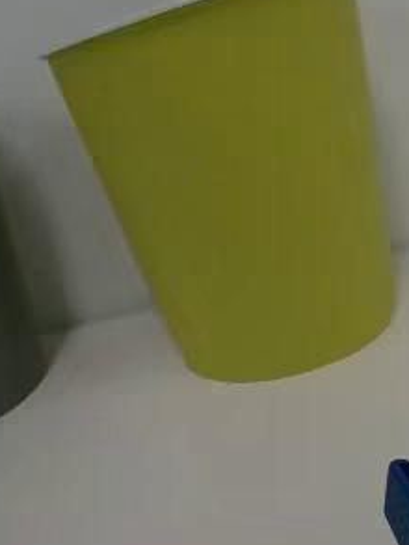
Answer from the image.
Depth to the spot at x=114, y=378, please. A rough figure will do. approx. 0.54 meters
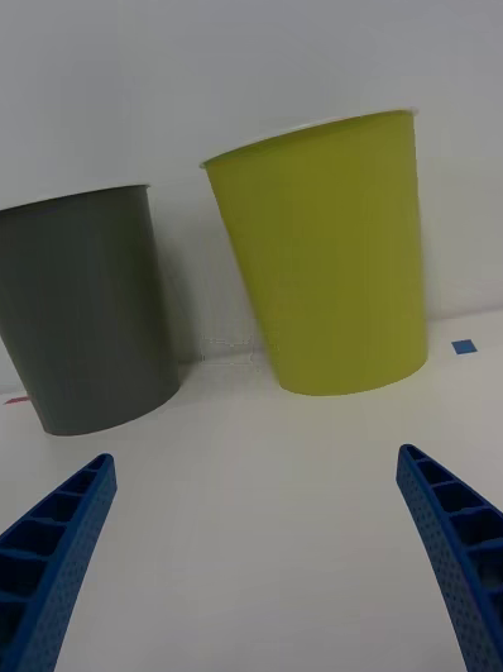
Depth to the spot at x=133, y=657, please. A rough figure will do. approx. 0.23 meters
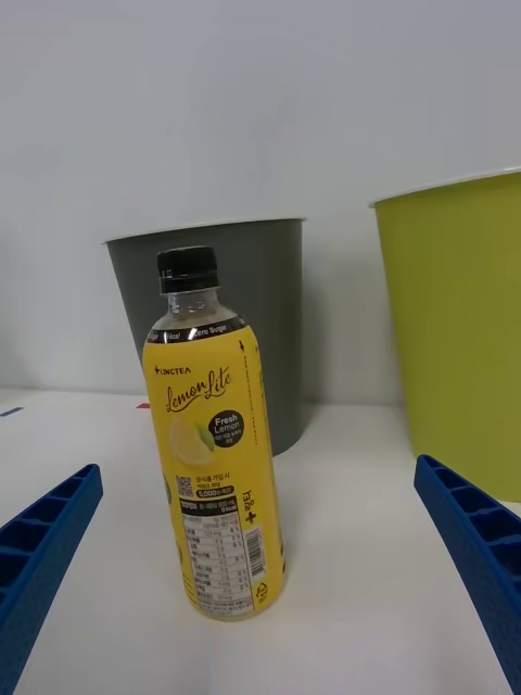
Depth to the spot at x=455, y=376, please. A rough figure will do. approx. 0.32 meters
